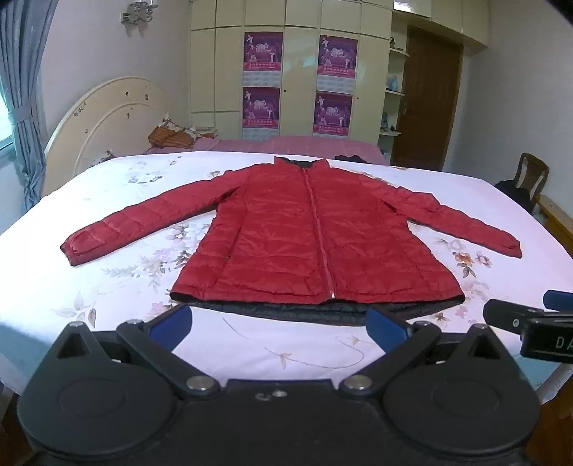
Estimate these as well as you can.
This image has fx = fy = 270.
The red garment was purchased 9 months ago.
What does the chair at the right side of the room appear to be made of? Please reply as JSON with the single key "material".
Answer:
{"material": "wood"}
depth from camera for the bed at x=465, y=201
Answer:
Approximately 0.79 m
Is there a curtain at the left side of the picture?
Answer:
Yes, a curtain hangs at the left side of the picture.
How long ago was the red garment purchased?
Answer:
The red garment was purchased 9 months ago.
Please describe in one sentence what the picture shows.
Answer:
A red zip-front jacket lies spread out on a bed with a pale floral sheet in a bedroom, with black gripper parts visible in the foreground.
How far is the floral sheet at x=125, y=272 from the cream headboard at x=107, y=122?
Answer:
Approximately 1.44 m
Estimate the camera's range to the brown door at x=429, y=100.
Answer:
Approximately 2.62 m
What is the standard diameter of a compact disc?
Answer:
12 centimetres
